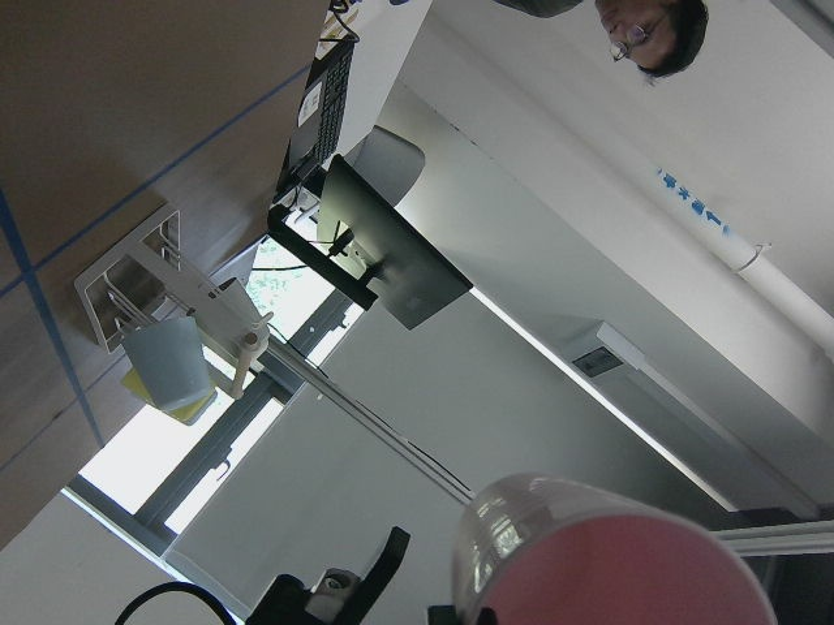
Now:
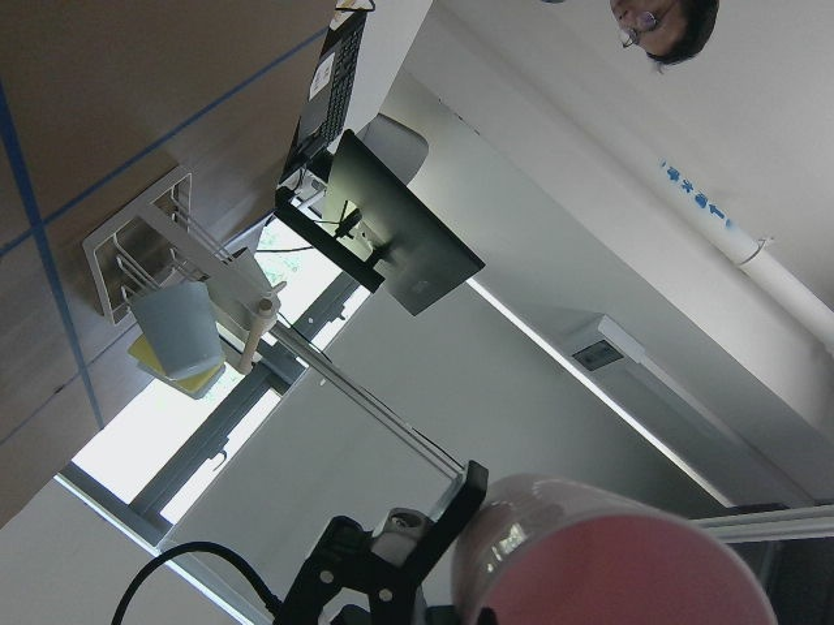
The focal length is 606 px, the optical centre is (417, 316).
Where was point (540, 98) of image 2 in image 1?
[536, 107]
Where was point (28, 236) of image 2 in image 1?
[19, 281]
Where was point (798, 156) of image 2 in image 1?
[794, 162]
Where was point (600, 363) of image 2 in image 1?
[600, 370]
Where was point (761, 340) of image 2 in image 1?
[760, 345]
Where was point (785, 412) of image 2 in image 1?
[785, 417]
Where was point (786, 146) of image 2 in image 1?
[782, 152]
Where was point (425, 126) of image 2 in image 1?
[421, 137]
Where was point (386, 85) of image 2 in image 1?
[380, 102]
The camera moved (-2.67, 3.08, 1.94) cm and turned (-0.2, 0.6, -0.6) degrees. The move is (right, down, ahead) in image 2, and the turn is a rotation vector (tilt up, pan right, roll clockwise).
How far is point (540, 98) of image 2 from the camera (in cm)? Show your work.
Same point in image 1: (536, 107)
Lens distortion: small
Corrected for the turn = (536, 107) rotated by (0.2, -0.6, 0.6) degrees = (532, 106)
Parallax in x = 532 − 540 = -8 px, too small to triangulate
Depth ≈ 244.8 cm
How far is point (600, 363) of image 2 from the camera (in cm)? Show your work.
Same point in image 1: (600, 370)
Lens distortion: small
Corrected for the turn = (600, 370) rotated by (0.2, -0.6, 0.6) degrees = (592, 370)
Parallax in x = 592 − 600 = -8 px, too small to triangulate
Depth ≈ 274.3 cm
